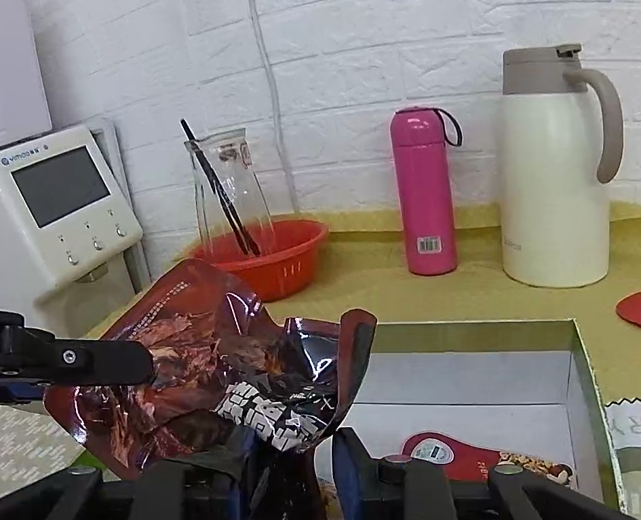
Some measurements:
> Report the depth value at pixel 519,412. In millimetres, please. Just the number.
322
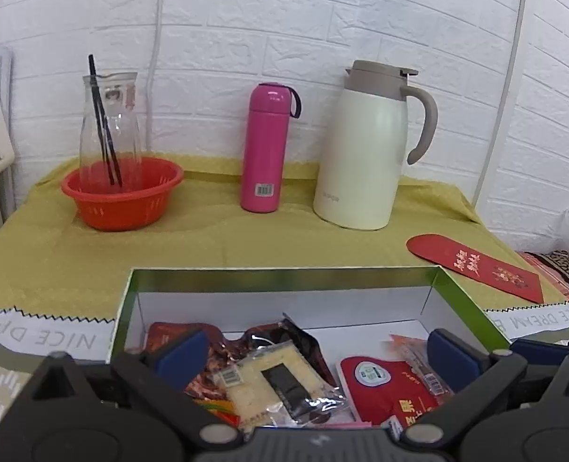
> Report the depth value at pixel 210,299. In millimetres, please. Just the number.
278
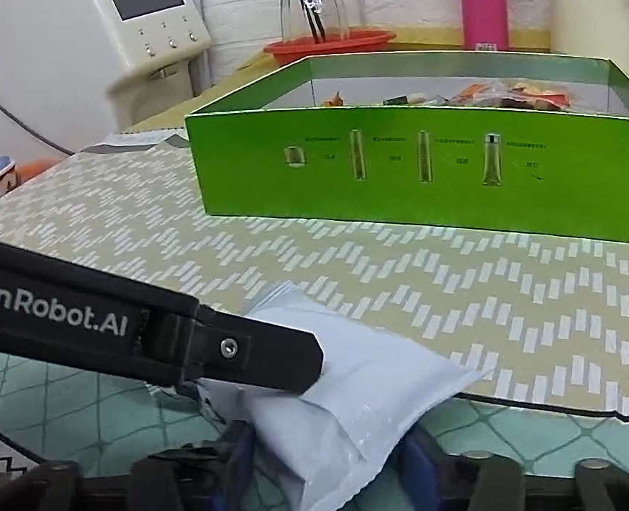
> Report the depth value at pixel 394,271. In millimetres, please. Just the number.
261
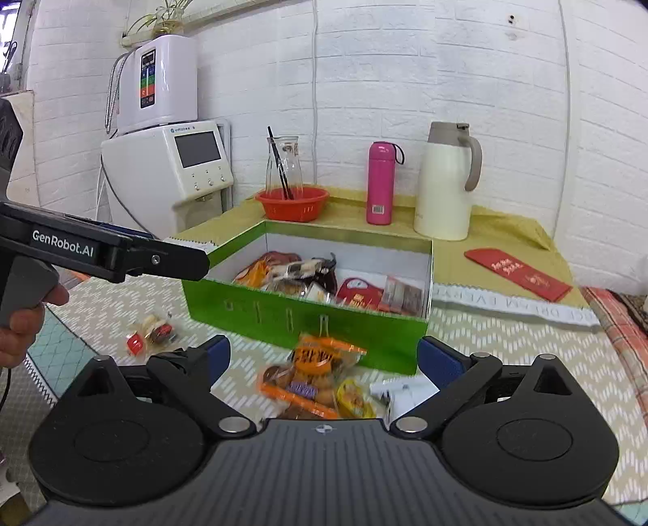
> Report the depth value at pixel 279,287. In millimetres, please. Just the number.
344
